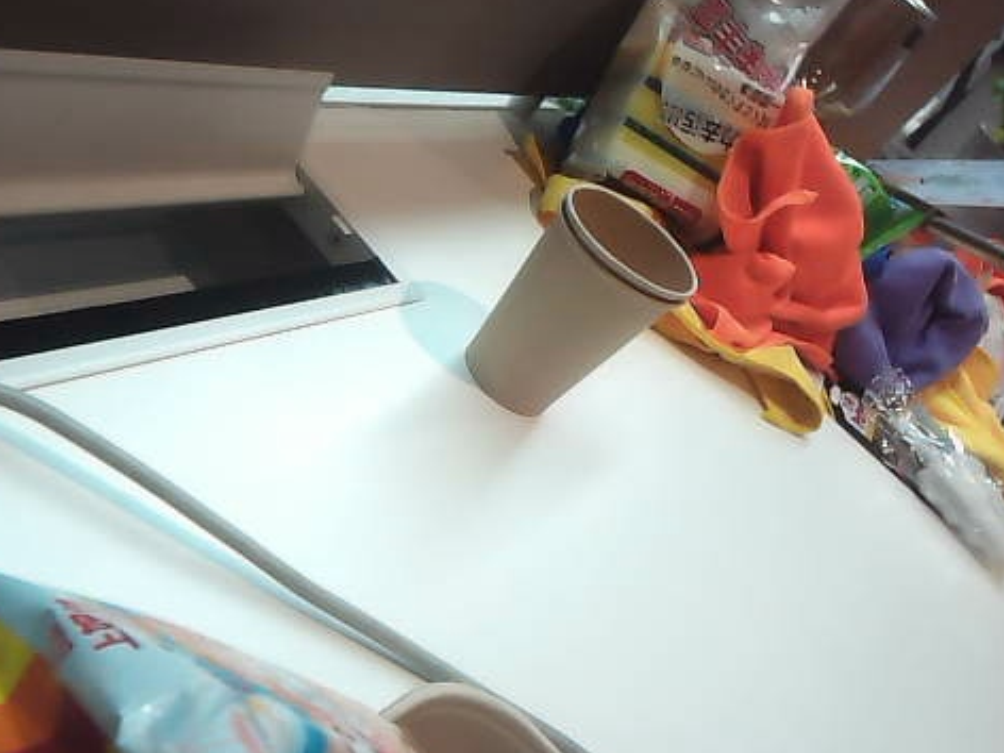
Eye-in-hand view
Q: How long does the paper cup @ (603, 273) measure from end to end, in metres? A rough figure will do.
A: Roughly 0.12 metres at its longest.
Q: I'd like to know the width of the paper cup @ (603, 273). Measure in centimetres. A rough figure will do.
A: Around 6 centimetres, I'd say.
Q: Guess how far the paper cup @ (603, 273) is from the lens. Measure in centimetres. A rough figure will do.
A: Roughly 43 centimetres from the viewpoint.
